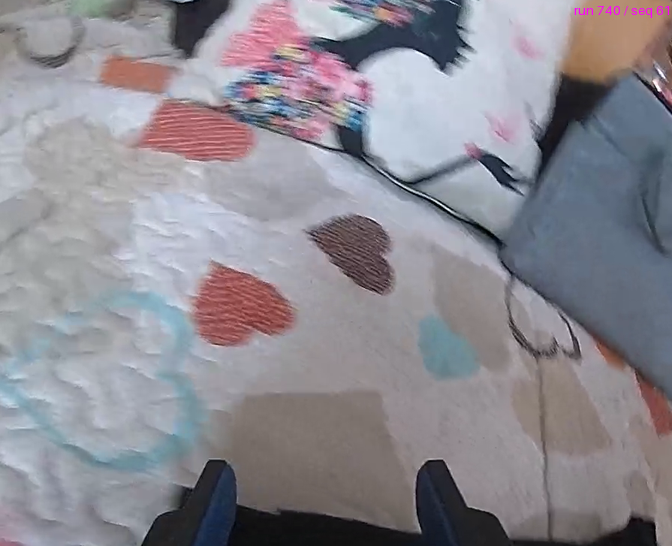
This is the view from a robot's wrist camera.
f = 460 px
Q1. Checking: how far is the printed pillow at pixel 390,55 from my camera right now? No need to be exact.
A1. The camera is 38 cm from the printed pillow at pixel 390,55.

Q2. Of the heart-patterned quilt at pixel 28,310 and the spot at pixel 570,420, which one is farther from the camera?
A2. I'd go with the spot at pixel 570,420.

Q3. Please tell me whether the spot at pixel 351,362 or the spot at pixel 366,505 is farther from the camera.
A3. The spot at pixel 351,362 sits farther back.

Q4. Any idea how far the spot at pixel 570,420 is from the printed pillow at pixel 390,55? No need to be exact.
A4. Looks like 34 cm.

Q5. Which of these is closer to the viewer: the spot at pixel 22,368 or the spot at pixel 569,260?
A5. The spot at pixel 22,368 is nearer.

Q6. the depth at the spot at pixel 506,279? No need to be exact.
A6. The camera is 43 cm from the spot at pixel 506,279.

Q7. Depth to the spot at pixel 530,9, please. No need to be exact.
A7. The depth is 40 cm.

